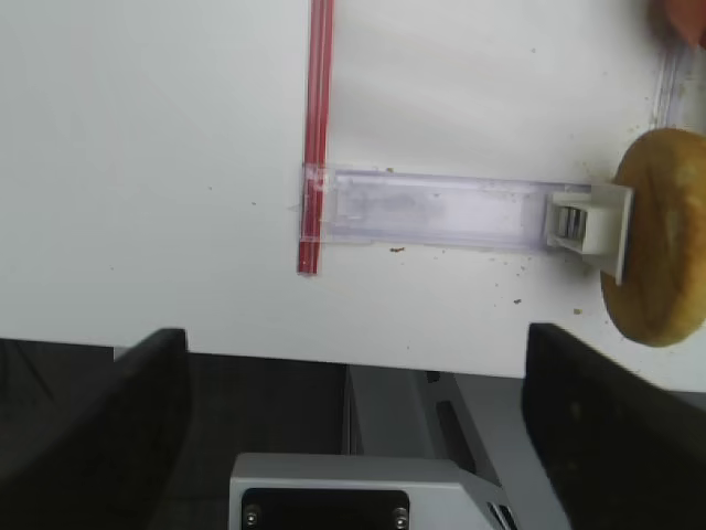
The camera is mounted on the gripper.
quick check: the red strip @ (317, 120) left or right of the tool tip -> Left
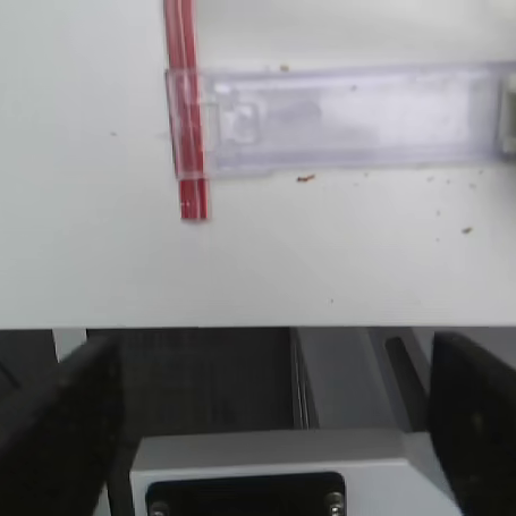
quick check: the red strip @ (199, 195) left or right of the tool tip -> Left
